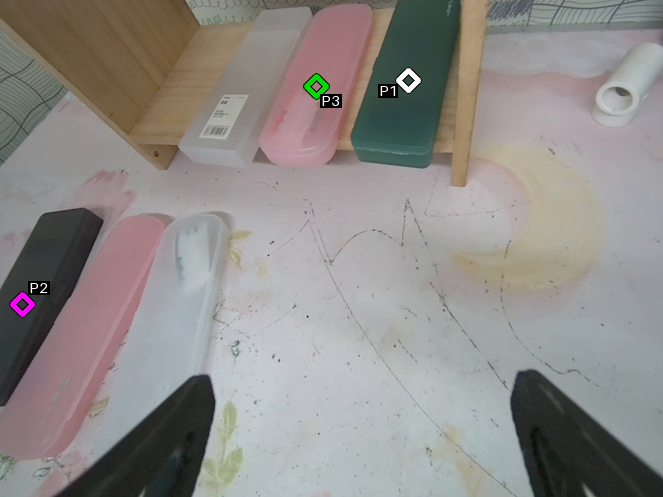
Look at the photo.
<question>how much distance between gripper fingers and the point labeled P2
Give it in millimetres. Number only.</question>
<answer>435</answer>
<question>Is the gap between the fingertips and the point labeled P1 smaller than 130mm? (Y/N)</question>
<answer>N</answer>
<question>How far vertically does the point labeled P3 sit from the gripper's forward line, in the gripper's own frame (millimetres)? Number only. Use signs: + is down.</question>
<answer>-44</answer>
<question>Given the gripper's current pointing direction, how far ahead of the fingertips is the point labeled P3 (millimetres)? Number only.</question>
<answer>277</answer>
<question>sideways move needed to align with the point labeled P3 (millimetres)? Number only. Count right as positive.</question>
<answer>-45</answer>
